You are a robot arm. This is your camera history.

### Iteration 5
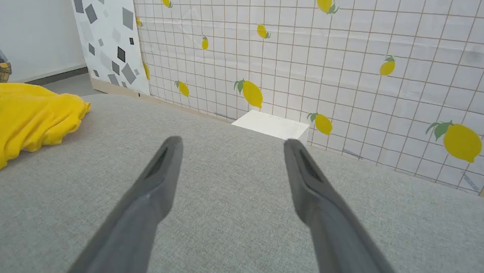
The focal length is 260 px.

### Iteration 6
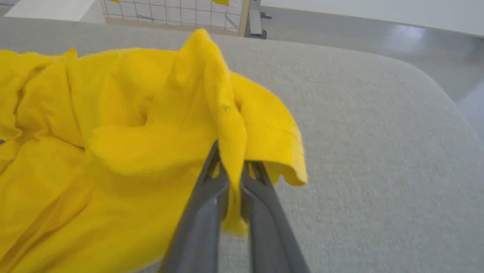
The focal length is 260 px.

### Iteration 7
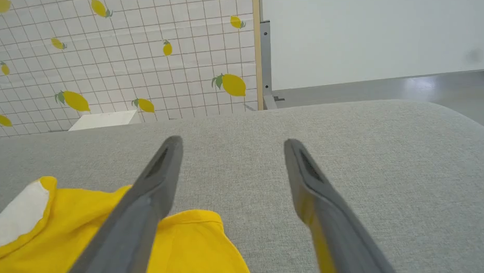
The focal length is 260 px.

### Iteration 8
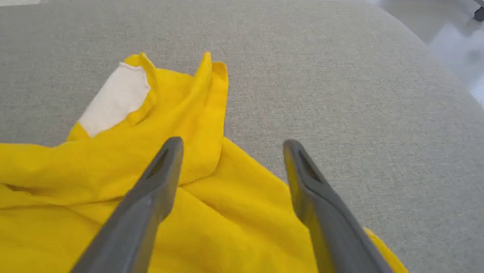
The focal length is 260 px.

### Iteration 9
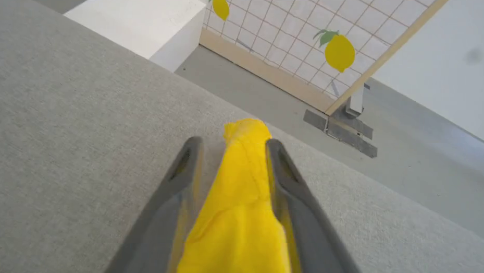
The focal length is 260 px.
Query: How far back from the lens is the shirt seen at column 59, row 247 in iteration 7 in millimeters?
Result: 216
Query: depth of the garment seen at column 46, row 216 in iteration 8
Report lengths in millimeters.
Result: 158
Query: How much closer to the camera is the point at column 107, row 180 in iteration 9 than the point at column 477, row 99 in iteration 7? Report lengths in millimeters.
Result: 840
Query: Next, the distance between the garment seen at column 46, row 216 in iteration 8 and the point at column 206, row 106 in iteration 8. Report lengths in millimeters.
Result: 133
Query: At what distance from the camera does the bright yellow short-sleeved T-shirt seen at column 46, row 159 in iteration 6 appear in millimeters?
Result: 193
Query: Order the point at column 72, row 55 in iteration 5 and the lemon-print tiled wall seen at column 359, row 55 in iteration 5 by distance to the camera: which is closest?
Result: lemon-print tiled wall seen at column 359, row 55 in iteration 5
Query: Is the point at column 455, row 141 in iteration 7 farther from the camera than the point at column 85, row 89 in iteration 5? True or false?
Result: False
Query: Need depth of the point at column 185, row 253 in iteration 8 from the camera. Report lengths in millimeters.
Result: 161
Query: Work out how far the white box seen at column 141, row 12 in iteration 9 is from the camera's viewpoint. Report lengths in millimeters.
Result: 582
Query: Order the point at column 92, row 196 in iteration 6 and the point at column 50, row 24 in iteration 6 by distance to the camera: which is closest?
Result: point at column 92, row 196 in iteration 6
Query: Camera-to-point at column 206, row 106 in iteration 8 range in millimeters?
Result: 205
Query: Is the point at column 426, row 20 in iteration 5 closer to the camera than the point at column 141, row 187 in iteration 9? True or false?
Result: False
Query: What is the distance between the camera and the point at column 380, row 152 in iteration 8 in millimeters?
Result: 223
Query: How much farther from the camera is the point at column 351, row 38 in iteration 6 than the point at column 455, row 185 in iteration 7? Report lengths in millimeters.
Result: 730
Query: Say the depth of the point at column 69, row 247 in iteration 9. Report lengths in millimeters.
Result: 149
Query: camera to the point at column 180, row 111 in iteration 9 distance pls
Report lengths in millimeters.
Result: 232
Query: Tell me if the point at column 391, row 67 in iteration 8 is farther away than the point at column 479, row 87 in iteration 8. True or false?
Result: False
